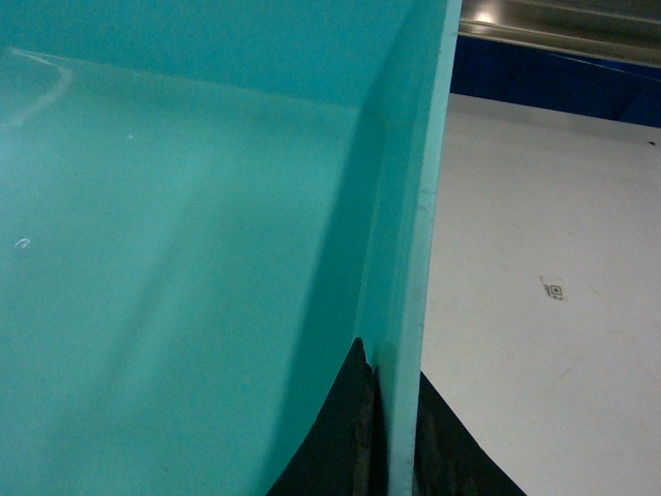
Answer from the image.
1. the depth at pixel (601, 50) in inches? A rough figure will do.
It's 14 inches away.
2. Estimate the camera's range to the small printed marker @ (554, 289). Report lengths in inches. A rough figure will do.
12 inches or so.
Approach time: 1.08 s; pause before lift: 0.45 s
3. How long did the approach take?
The approach took 1.08 s.
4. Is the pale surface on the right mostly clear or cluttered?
Mostly clear
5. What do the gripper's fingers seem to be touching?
They seem to be at the edge of a large, smooth teal object.
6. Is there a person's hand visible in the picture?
No, there isn't.
